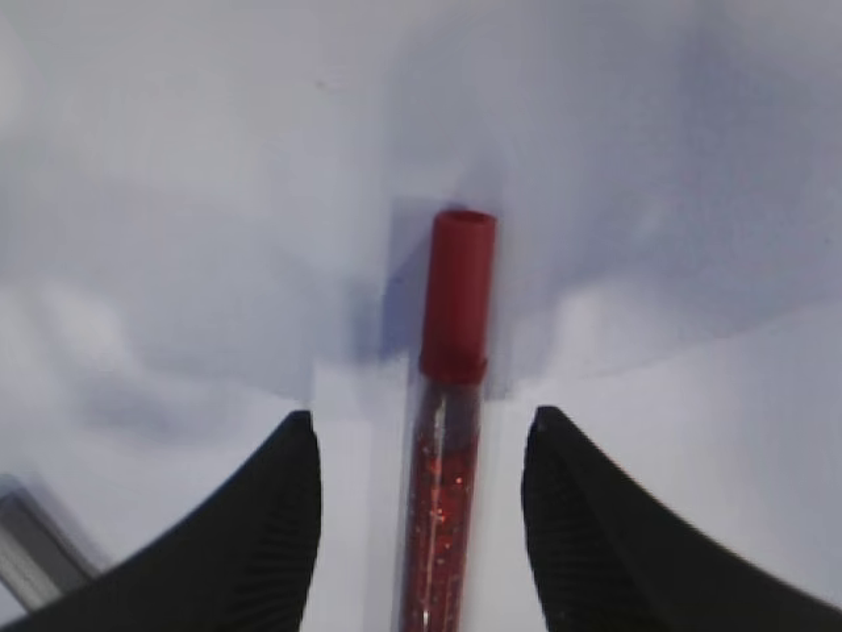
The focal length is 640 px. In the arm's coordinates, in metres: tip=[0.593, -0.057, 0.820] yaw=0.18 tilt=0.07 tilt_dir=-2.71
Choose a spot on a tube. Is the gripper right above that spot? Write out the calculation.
Tube: at (442, 512)
Going straight down, the gripper lands at: (420, 383)
Gap right in the image ~ 0.005 m
Gap up in the image ~ -0.028 m
Image right, in the arm's axes = (cos(yaw), sin(yaw)) = (cos(0.18), sin(0.18)) = (0.984, 0.179)
Image up, in the arm's axes = (-sin(yaw), cos(yaw)) = (-0.179, 0.984)
Move = gap right * image right + gap up * image up = 0.005 * (0.984, 0.179) + (-0.028) * (-0.179, 0.984) = (0.010, -0.027) m
Target = tip + move = (0.593, -0.057) + (0.010, -0.027) = (0.603, -0.084) m
Distance to move = sqrt(0.010**2 + (-0.027)**2) = 0.029 m
Lined up (within 0.02 m)? 0.029 >= 0.02, so no
